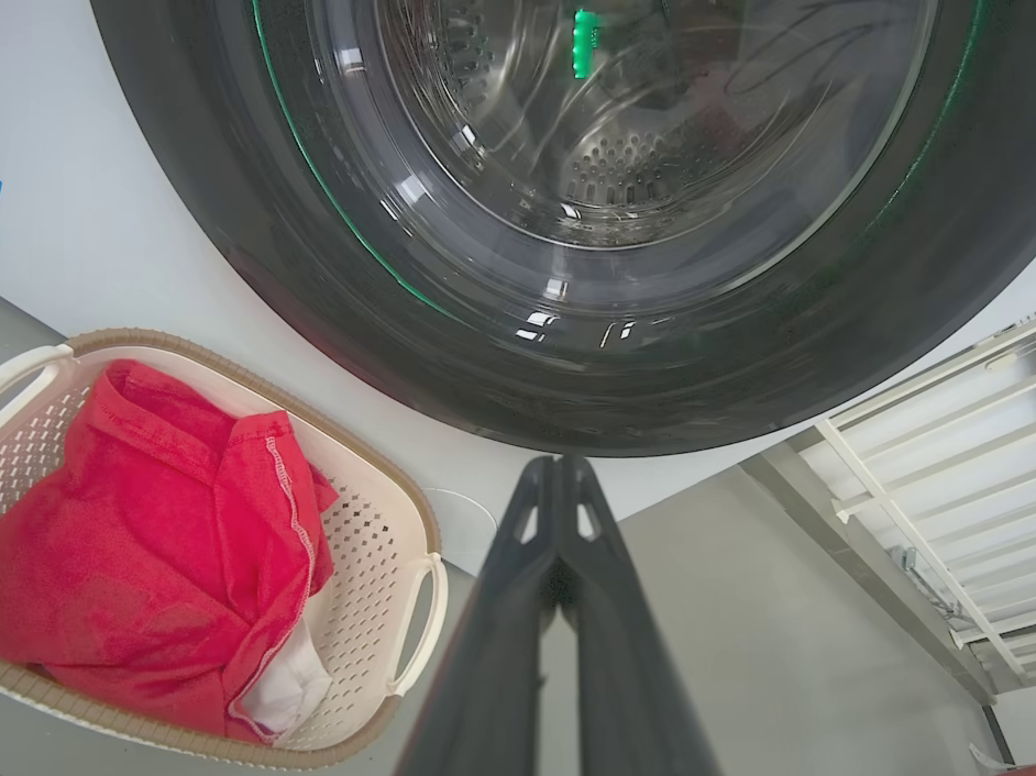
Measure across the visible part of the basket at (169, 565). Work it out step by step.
True span ≈ 23.3 cm
Opposite edges: (88, 727), (263, 378)
Span in pixels = √((263 − 88)² + (727 − 378)²) = 390 px
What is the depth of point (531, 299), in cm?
36.8
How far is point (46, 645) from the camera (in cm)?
29.0
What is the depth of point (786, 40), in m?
0.278
